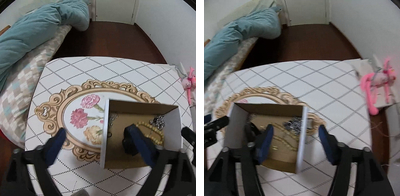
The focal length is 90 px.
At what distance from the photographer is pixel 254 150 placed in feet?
0.218

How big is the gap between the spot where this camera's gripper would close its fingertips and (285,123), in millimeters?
98

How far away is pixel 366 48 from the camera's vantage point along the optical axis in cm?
69.7

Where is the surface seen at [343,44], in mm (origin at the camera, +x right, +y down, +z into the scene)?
(612, -776, 1106)

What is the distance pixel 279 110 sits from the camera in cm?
19.6

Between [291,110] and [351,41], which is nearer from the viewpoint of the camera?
[291,110]

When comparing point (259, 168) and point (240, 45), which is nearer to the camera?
point (259, 168)

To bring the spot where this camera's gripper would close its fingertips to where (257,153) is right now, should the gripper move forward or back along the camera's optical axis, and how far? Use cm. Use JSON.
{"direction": "back", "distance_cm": 6.3}

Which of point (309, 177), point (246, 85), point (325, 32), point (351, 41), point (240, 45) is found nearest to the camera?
point (309, 177)

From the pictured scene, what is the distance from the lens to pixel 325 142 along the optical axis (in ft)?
0.292

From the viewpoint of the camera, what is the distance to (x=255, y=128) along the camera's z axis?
7.37 inches

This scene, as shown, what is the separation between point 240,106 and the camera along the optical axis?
0.201 metres

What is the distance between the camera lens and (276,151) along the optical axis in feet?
0.624

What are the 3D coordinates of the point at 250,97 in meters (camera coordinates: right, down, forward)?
(-0.167, -0.003, 0.272)

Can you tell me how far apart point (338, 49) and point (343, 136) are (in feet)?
3.942

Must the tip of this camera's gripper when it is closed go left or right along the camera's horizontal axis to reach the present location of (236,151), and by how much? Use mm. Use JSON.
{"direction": "left", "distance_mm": 53}

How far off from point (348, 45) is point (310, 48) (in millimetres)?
596

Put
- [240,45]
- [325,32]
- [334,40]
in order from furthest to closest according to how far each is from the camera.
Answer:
1. [325,32]
2. [334,40]
3. [240,45]

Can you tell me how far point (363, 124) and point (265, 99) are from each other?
0.289 metres

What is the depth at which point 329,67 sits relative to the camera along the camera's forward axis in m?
0.299

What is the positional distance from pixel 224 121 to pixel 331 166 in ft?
0.804

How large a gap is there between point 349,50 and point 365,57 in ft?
1.138

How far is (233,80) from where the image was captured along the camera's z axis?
326 mm

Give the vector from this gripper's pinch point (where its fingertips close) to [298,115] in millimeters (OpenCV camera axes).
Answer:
(-1, -3, 82)

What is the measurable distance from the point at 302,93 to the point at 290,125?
0.093 meters

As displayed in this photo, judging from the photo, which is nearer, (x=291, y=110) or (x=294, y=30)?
(x=291, y=110)

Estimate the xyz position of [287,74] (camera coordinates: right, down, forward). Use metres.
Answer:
(-0.047, -0.078, 0.299)
